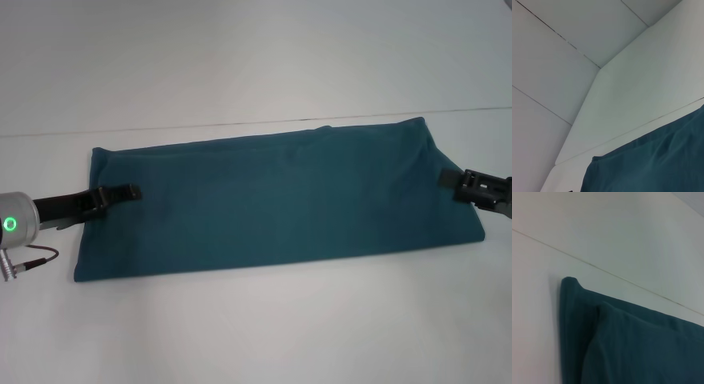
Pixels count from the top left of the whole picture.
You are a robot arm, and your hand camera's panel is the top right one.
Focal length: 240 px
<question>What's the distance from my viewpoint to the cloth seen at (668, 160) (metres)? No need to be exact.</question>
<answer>0.43</answer>
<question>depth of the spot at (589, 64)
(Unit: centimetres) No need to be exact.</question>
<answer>134</answer>
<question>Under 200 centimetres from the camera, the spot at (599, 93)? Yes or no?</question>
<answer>yes</answer>
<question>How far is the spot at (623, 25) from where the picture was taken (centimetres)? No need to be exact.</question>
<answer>112</answer>
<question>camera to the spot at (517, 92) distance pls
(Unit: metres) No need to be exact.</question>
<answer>1.02</answer>
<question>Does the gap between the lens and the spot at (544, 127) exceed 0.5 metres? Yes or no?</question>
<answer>yes</answer>
